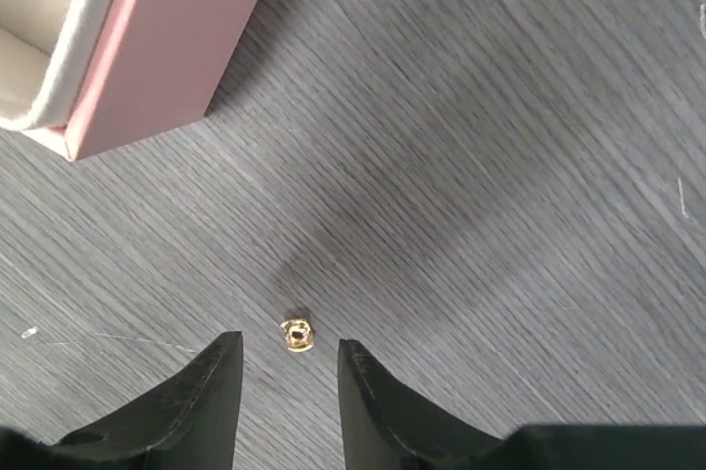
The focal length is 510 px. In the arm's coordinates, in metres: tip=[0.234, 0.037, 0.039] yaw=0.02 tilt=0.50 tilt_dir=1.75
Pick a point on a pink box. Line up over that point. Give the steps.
Pink box: pixel (170, 36)
Going straight down, the gripper lands at: (295, 310)
Gap right in the picture: about -0.017 m
Gap up in the picture: about 0.080 m
Picture right, in the arm's axes = (cos(yaw), sin(yaw)) = (cos(0.02), sin(0.02)) = (1.000, 0.020)
Picture up, in the arm's axes = (-sin(yaw), cos(yaw)) = (-0.020, 1.000)
Move = gap right * picture right + gap up * picture up = -0.017 * (1.000, 0.020) + 0.080 * (-0.020, 1.000) = (-0.019, 0.080) m
New position = tip + move = (0.234, 0.037) + (-0.019, 0.080) = (0.215, 0.117) m
Distance to move = sqrt((-0.019)^2 + 0.080^2) = 0.082 m
Already lined up (within 0.02 m)? 0.082 >= 0.02, so no
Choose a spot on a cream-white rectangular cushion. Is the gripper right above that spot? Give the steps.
Cream-white rectangular cushion: pixel (1, 49)
Going straight down, the gripper lands at: (295, 310)
Gap right in the picture: about -0.047 m
Gap up in the picture: about 0.078 m
Picture right, in the arm's axes = (cos(yaw), sin(yaw)) = (cos(0.02), sin(0.02)) = (1.000, 0.020)
Picture up, in the arm's axes = (-sin(yaw), cos(yaw)) = (-0.020, 1.000)
Move = gap right * picture right + gap up * picture up = -0.047 * (1.000, 0.020) + 0.078 * (-0.020, 1.000) = (-0.049, 0.077) m
New position = tip + move = (0.234, 0.037) + (-0.049, 0.077) = (0.185, 0.114) m
Distance to move = sqrt((-0.049)^2 + 0.077^2) = 0.091 m
Lined up (within 0.02 m)? 0.091 >= 0.02, so no
